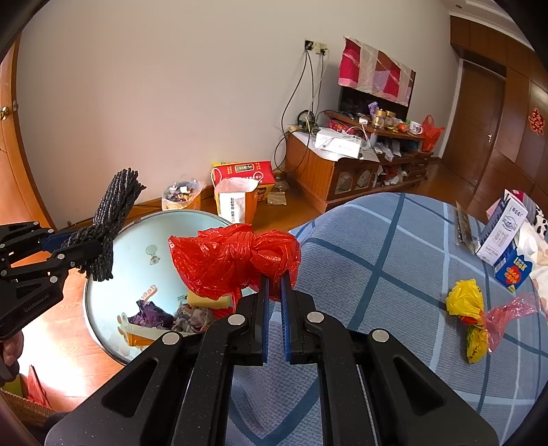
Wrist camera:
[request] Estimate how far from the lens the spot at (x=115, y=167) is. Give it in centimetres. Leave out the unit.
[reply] 97.0
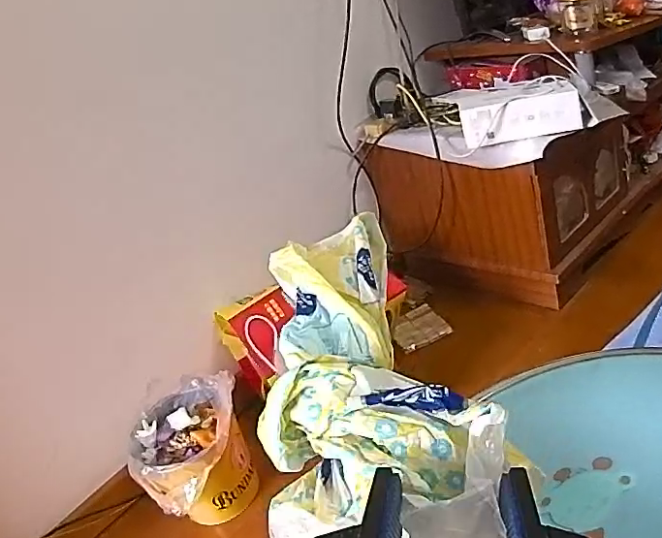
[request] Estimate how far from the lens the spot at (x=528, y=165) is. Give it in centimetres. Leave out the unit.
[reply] 113.3
